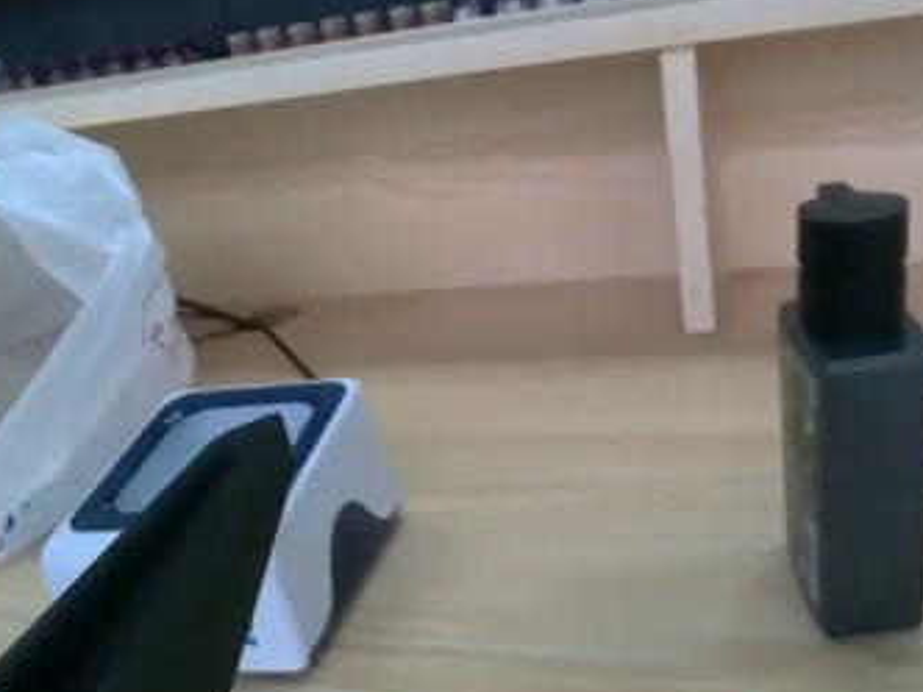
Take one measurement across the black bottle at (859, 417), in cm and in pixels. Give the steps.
Actual size ≈ 13.7 cm
Endpoints: (859, 193), (859, 632)
Apparent size = 632 − 193 = 439 px
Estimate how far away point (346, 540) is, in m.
0.349
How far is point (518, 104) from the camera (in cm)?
57.4
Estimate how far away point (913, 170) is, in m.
0.530
